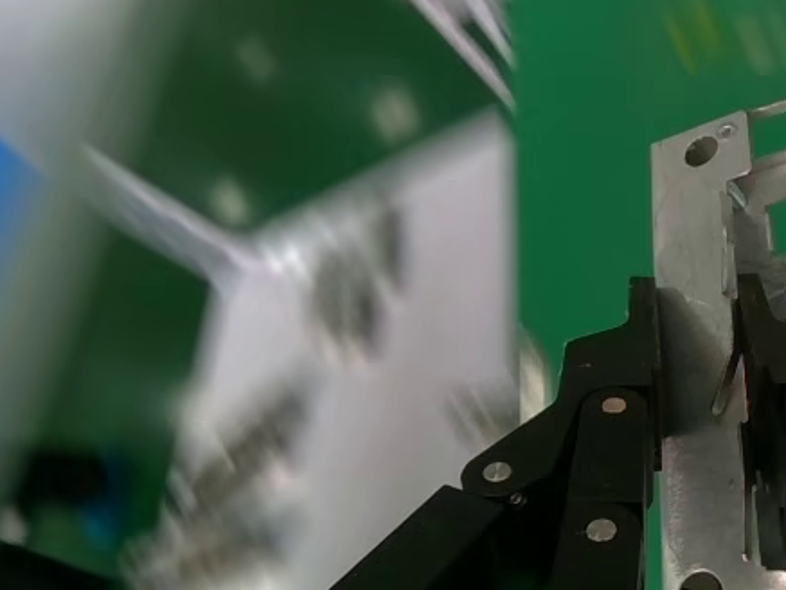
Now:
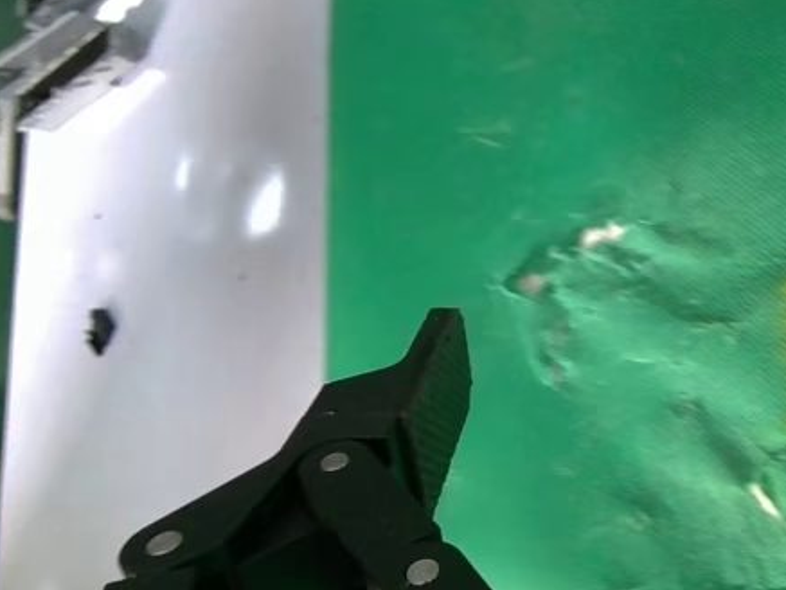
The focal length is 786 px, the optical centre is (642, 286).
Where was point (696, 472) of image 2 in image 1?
out of view
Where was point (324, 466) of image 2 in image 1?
on the gripper
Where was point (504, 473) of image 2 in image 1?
out of view
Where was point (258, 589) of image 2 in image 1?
on the gripper
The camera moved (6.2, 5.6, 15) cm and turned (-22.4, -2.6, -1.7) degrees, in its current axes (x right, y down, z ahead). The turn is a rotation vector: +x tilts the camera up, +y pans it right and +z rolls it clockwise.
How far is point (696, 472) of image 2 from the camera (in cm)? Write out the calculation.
Same point in image 1: out of view, so can't triangulate
Depth by eye: about 18.8 cm
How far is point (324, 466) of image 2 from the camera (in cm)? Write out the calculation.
Same point in image 1: it moves with the camera, so can't triangulate
Depth by eye: about 10.8 cm
